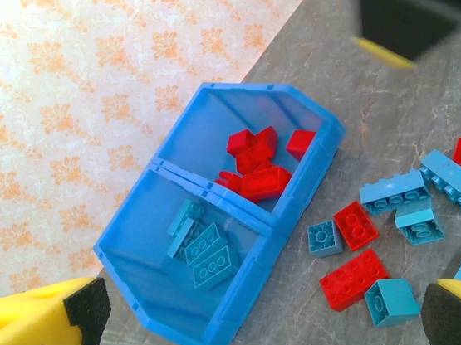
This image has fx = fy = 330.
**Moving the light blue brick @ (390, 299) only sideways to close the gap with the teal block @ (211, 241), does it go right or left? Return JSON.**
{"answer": "left"}

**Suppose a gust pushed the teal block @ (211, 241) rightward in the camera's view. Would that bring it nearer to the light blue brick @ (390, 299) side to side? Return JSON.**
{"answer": "yes"}

